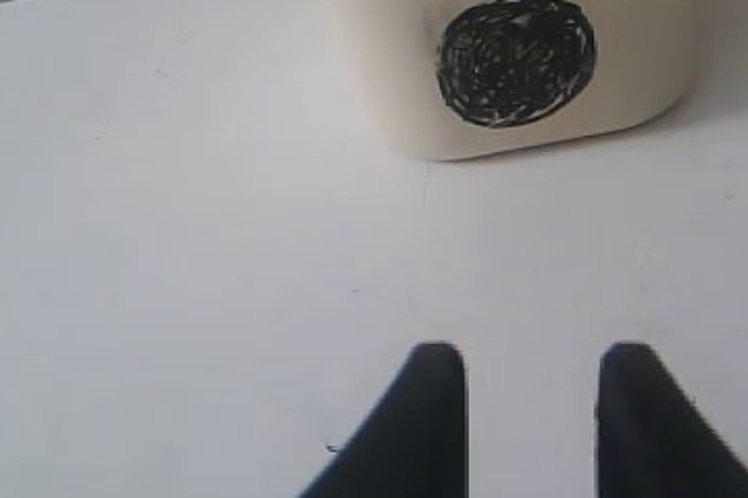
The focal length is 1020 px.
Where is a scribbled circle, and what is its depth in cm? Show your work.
Location: (517, 53)
Edge pixels: (439, 87), (592, 32)
Apparent size = sqrt((592 - 439)^2 + (87 - 32)^2) = 163 px
Real size ≈ 6.9 cm
Distance from the camera = focal length * real size / apparent size = 1020 * 6.9 / 163 = 43.2 cm
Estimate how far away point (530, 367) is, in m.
0.364
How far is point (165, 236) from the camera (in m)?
0.461
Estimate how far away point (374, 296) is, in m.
0.408
